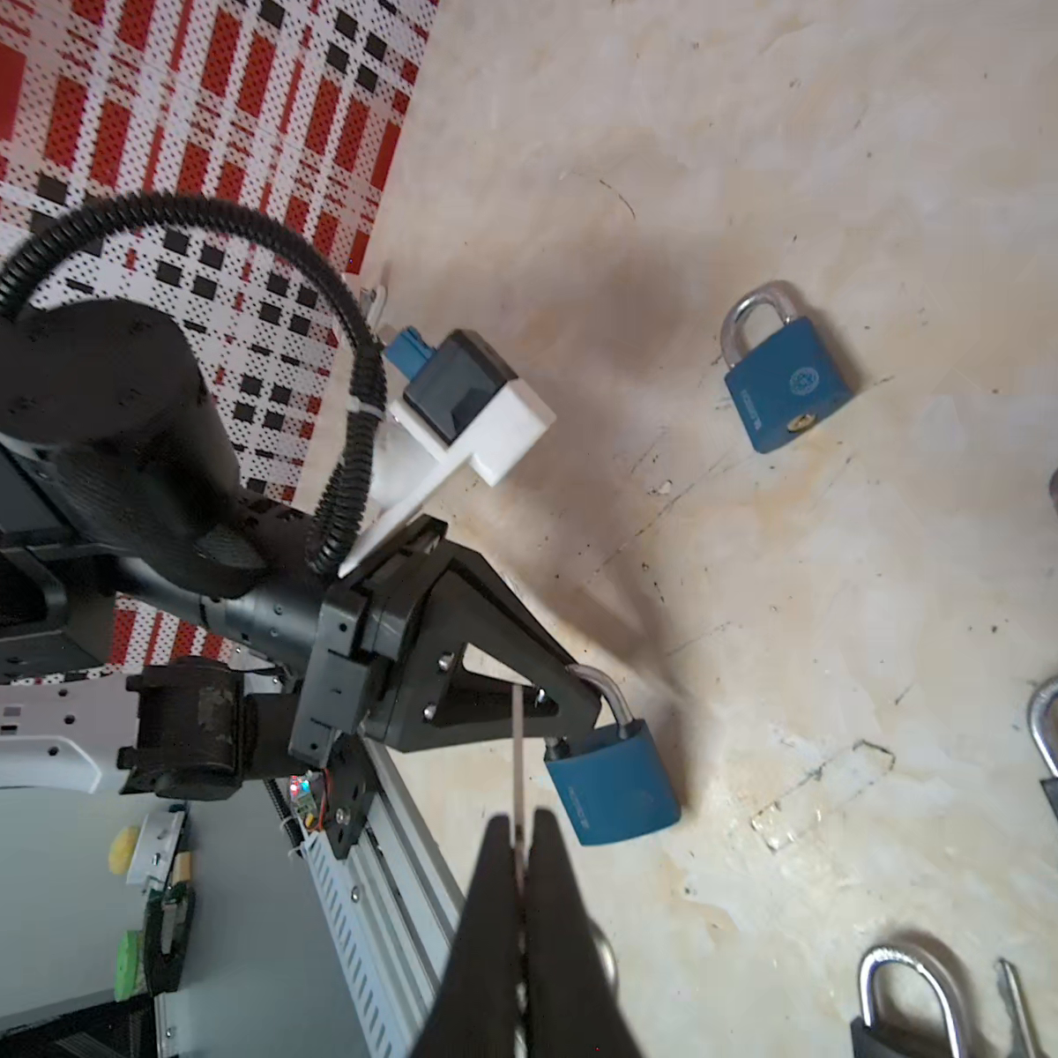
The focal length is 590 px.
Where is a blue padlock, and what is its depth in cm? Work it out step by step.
Position in the image: (609, 777)
Edges: (549, 775), (650, 733)
Size in the image = sqrt((650 - 549)^2 + (775 - 733)^2) = 109 px
Actual size ≈ 4.3 cm
Depth = focal length * actual size / size in the image = 590 * 4.3 / 109 = 23.3 cm
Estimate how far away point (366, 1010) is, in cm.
38.7
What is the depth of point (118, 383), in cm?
17.1
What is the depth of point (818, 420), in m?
0.224
